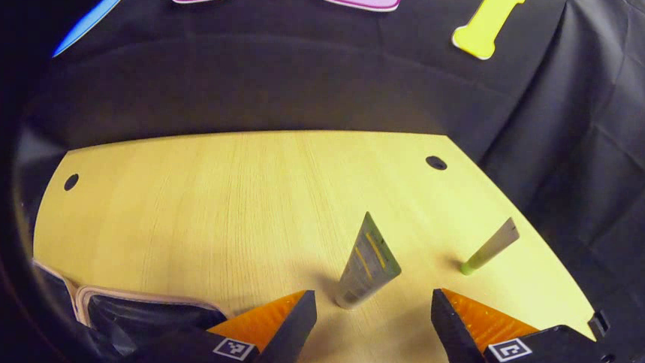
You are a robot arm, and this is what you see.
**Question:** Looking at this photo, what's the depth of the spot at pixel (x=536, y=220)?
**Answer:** 22.0 inches.

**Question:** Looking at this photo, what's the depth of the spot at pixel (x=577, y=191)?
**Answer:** 15.9 inches.

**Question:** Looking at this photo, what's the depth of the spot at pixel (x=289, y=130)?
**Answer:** 18.3 inches.

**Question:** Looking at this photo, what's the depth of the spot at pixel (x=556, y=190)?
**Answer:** 17.9 inches.

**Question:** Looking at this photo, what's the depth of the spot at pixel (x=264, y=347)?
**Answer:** 2.9 inches.

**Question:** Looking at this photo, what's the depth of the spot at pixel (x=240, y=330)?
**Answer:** 3.4 inches.

